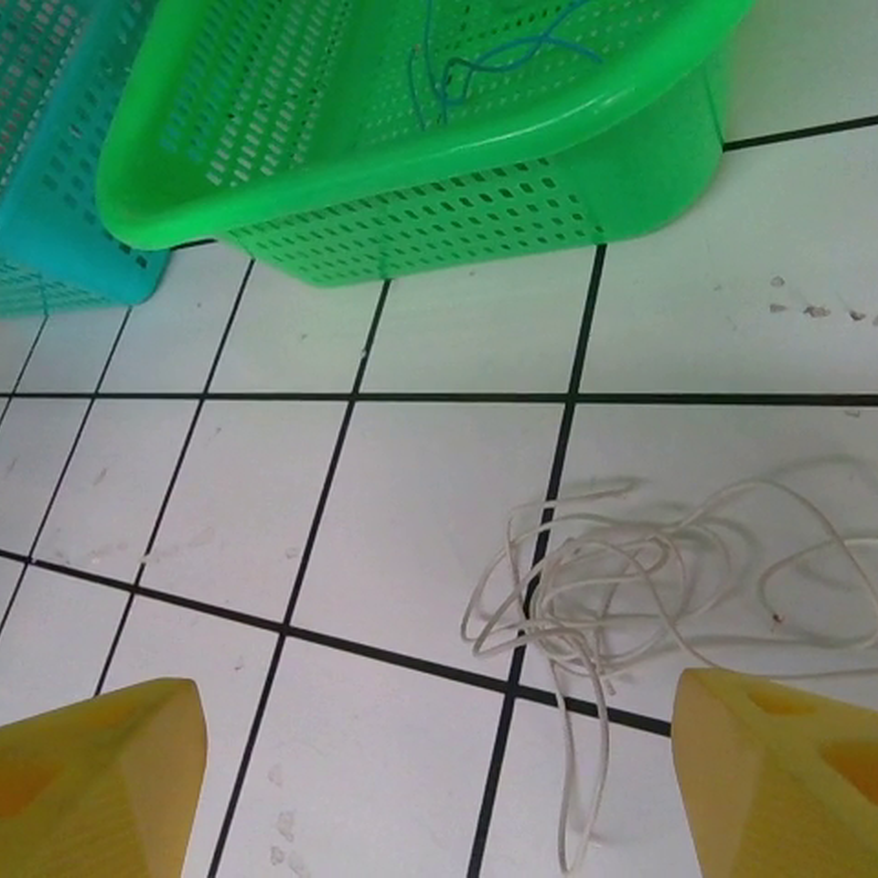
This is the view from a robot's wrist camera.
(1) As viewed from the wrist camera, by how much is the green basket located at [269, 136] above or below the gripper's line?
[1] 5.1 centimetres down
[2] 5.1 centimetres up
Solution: 2
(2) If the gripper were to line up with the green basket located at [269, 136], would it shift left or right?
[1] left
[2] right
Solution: 1
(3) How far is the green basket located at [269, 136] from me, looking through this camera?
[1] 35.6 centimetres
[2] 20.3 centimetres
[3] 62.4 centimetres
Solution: 1
